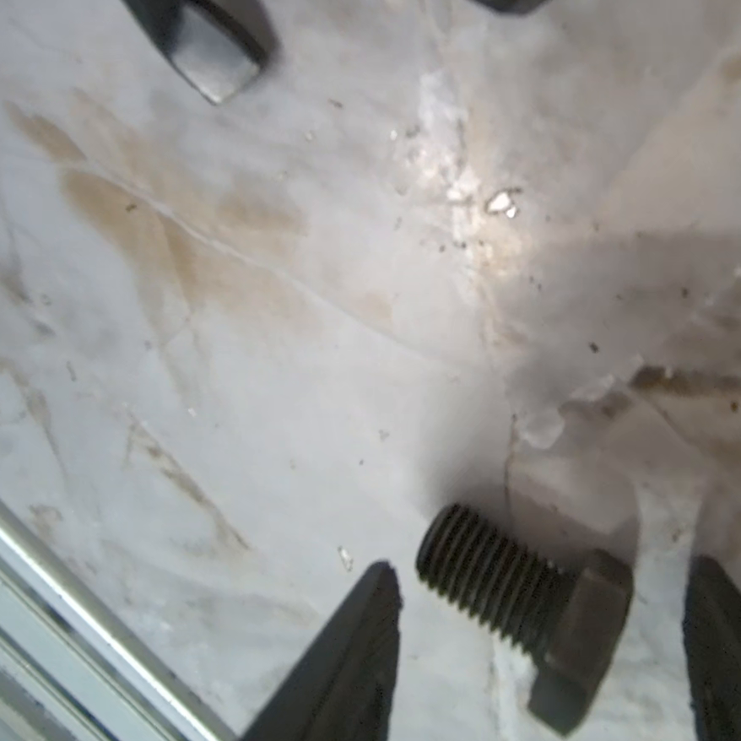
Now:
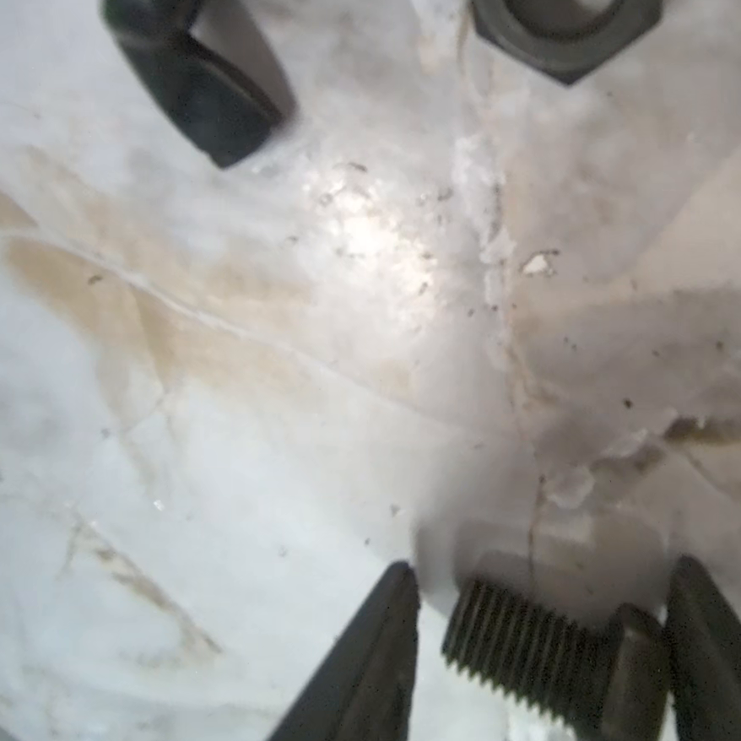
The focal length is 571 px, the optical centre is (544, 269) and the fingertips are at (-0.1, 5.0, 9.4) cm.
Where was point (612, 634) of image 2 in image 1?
[573, 572]
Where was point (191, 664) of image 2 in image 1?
[225, 556]
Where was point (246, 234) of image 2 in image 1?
[246, 168]
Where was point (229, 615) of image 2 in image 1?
[252, 516]
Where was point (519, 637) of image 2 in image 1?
[485, 563]
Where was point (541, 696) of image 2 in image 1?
[505, 616]
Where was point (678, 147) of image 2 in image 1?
[636, 81]
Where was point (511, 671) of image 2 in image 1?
[476, 594]
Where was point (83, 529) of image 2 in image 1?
[137, 428]
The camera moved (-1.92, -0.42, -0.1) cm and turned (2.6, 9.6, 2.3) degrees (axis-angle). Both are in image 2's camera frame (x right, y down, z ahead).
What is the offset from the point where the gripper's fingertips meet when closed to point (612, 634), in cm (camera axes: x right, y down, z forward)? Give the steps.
In image 1: (573, 572)
Lens distortion: small
Corrected for the turn = (573, 572) rotated by (-2.6, -9.6, -2.3) degrees = (490, 608)
Disparity in x = 490 - 612 = -122 px
Pixels from centre = 490 - 544 = -54 px
Depth = (focal length × move right - pixels from centre × move ahead) / disparity = (571 × (-1.92) - (-54) × (-0.1)) / (-122) = (-1096.32 - 5.4) / (-122) = -1101.72 / (-122) = 9.0 cm
Right of the camera ≈ 1.1 cm
Down from the camera ≈ 5.3 cm
From the fingertips = (right, down, depth) - fingertips = (1.1, 5.3, 9.0) - (-0.1, 5.0, 9.4) = (1.2, 0.3, -0.4) cm
Would the fingertips close on that exact spot? yes
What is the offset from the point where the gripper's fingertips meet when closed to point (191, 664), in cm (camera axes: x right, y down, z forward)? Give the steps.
In image 1: (225, 556)
Lens distortion: small
Corrected for the turn = (225, 556) rotated by (-2.6, -9.6, -2.3) degrees = (89, 643)
Disparity in x = 89 - 191 = -102 px
Pixels from centre = 89 - 544 = -455 px
Depth = (focal length × move right - pixels from centre × move ahead) / disparity = (571 × (-1.92) - (-455) × (-0.1)) / (-102) = (-1096.32 - 45.5) / (-102) = -1141.82 / (-102) = 11.2 cm
Right of the camera ≈ -6.9 cm
Down from the camera ≈ 7.2 cm
From the fingertips = (right, down, depth) - fingertips = (-6.9, 7.2, 11.2) - (-0.1, 5.0, 9.4) = (-6.8, 2.2, 1.8) cm
Would the fingertips close on that exact spot? no
